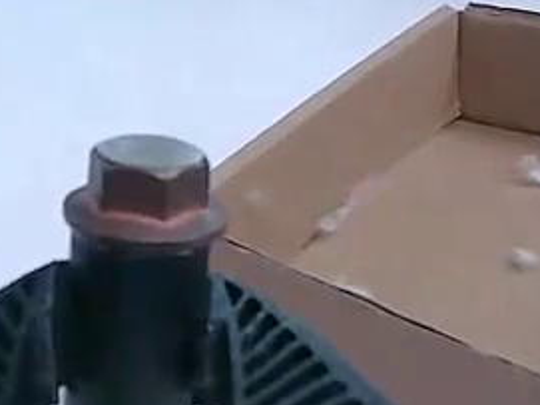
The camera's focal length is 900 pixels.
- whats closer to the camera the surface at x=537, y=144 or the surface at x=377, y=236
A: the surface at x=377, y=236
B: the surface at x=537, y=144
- A
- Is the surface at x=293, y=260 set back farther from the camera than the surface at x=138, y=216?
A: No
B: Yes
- B
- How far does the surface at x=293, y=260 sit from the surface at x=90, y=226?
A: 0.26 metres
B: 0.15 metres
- B
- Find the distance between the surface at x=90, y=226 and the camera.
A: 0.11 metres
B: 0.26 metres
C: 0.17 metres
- A
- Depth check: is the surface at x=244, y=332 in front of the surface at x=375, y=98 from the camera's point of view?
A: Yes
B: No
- A
